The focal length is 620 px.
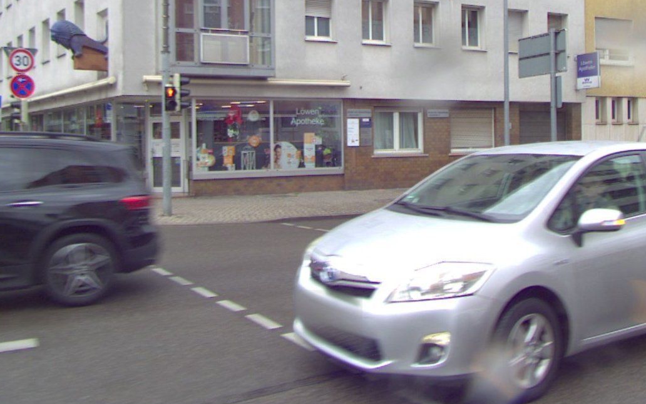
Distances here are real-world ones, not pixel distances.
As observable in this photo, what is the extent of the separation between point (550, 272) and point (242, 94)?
1401 cm

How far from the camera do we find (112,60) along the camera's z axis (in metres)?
15.8

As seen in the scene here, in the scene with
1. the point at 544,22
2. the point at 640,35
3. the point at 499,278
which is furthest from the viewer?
the point at 640,35

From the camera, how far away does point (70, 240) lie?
6008 millimetres

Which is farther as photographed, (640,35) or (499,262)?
(640,35)

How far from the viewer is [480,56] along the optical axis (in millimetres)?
20463

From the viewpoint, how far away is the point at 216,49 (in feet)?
52.3

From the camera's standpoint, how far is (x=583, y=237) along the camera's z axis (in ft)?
13.2

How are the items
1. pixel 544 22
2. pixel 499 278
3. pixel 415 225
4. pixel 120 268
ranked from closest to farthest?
pixel 499 278
pixel 415 225
pixel 120 268
pixel 544 22

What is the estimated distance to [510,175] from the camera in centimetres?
484

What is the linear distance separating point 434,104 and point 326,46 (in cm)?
433

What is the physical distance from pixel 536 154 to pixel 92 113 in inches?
606

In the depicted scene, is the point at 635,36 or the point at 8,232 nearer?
the point at 8,232

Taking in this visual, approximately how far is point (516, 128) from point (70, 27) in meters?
15.4

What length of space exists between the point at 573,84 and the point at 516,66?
4.12m

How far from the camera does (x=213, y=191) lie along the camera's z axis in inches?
682

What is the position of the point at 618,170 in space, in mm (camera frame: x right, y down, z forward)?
(2197, -229, 4603)

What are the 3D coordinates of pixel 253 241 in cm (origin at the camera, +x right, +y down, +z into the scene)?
(-132, 70, 1169)

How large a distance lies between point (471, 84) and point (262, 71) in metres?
7.65

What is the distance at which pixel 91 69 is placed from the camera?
16595mm

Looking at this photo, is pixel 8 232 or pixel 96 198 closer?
pixel 8 232

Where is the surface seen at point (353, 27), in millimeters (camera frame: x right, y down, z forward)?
(931, -5098, 18339)

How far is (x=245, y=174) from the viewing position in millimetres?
17616
